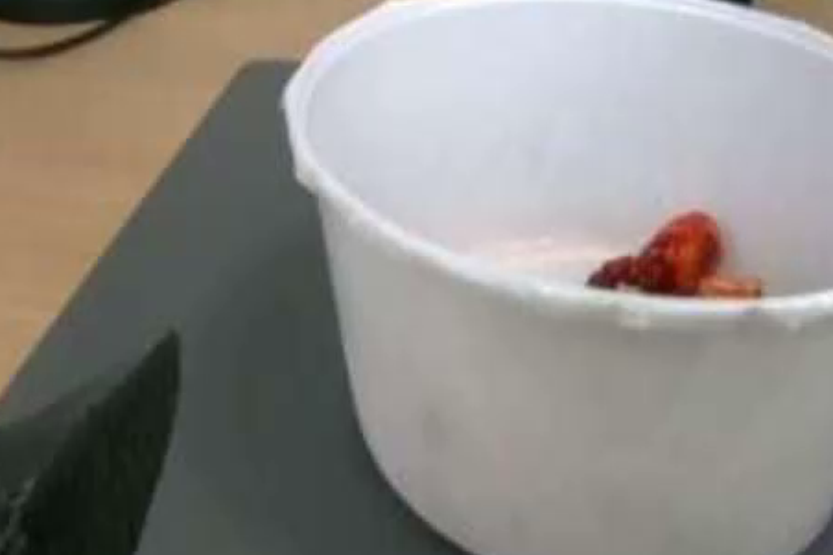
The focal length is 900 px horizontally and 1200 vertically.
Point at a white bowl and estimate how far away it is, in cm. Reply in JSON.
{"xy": [627, 447], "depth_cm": 25.6}
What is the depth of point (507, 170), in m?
0.424
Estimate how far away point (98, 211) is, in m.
0.467
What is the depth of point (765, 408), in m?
0.250
